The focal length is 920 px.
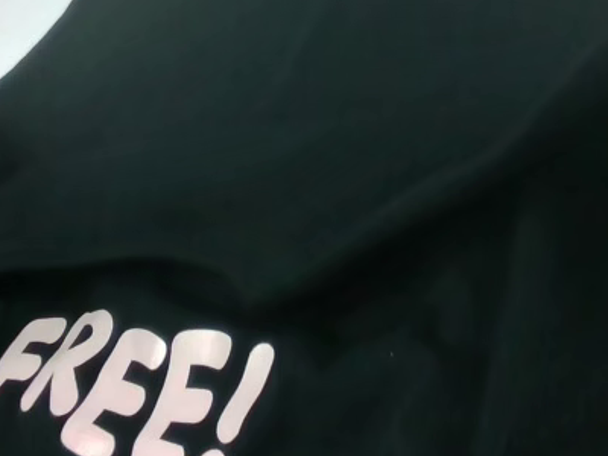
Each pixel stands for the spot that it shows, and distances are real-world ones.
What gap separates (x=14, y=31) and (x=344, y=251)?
471 mm

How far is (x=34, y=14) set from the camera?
70.3 cm

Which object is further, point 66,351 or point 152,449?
point 66,351

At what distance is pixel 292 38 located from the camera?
0.460 m

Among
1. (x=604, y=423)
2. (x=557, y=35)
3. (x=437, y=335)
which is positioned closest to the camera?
(x=604, y=423)

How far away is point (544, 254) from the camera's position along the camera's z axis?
288 mm

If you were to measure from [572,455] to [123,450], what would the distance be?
174 mm

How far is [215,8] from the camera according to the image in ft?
1.740

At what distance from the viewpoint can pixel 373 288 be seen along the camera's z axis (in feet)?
1.060

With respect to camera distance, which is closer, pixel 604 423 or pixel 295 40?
pixel 604 423

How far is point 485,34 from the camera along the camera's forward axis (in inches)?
14.84

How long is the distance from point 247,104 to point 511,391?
230 millimetres

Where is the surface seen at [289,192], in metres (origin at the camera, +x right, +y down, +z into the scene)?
(-0.006, -0.015, 0.385)

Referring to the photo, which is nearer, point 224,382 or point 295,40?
point 224,382

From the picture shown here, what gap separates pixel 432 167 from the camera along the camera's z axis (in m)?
0.346

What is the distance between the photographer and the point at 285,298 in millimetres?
340

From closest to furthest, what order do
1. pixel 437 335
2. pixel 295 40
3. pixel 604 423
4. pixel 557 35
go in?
pixel 604 423
pixel 437 335
pixel 557 35
pixel 295 40

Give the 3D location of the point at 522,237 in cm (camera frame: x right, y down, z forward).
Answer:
(7.0, 0.3, 29.8)

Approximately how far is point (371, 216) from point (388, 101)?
0.070m

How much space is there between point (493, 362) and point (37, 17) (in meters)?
0.531

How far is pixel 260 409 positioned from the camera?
1.033 feet

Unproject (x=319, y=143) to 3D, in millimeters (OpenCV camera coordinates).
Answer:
(7, -36, 393)

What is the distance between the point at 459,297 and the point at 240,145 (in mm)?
161
